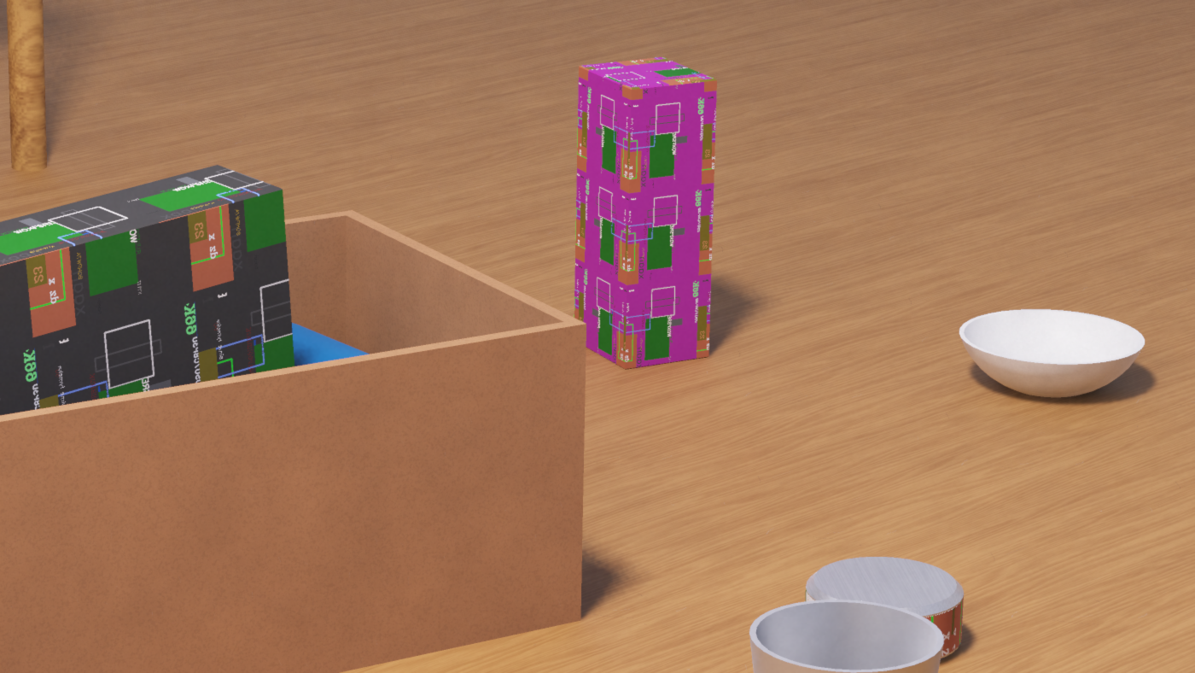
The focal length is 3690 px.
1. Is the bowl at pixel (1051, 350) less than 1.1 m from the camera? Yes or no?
No
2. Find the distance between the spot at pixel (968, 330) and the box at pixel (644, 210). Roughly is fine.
About 0.2 m, straight-line.
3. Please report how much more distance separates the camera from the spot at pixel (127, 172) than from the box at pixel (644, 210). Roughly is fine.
I'd say 0.5 m.
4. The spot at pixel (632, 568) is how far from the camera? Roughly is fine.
Roughly 2.1 m.
